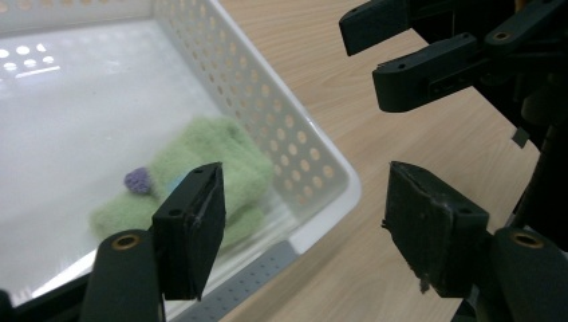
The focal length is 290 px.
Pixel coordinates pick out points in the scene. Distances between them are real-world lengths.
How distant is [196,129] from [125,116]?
89mm

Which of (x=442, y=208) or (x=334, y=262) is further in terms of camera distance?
(x=334, y=262)

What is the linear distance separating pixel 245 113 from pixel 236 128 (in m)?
0.037

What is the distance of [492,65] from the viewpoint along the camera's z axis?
0.393 ft

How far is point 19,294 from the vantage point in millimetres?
164

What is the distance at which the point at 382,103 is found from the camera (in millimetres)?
136

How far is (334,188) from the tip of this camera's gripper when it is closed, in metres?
0.085

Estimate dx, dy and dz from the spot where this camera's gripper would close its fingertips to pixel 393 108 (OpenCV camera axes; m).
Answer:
(0.041, -0.032, 0.020)

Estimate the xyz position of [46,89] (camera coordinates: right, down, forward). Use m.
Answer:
(-0.189, -0.057, 0.228)

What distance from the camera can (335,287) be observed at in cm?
22.9

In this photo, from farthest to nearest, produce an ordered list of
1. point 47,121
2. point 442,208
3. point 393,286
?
point 393,286 → point 47,121 → point 442,208

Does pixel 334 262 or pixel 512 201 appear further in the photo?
pixel 512 201

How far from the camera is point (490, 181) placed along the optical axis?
0.366 meters

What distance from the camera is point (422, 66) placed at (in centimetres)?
11.5

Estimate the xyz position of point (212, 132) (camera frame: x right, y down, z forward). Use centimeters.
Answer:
(-4.9, -2.0, 19.8)

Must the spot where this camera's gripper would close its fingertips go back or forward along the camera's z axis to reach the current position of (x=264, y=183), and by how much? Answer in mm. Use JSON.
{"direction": "forward", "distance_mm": 88}

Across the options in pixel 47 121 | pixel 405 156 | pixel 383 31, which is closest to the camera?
pixel 383 31

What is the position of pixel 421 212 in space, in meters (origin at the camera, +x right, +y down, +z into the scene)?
(0.036, 0.014, 0.077)

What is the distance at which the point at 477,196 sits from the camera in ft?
1.129

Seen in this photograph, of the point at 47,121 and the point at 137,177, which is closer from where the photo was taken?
the point at 137,177

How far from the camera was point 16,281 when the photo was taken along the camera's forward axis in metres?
0.166

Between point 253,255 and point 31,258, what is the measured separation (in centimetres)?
13.7

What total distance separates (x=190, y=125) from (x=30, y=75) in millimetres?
149

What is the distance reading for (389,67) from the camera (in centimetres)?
12.5

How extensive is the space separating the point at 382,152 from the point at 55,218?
0.977 ft

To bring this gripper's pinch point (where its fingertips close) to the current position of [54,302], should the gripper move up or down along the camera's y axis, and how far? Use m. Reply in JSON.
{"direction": "down", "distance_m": 0.021}

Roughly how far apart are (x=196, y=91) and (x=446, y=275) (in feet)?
0.858
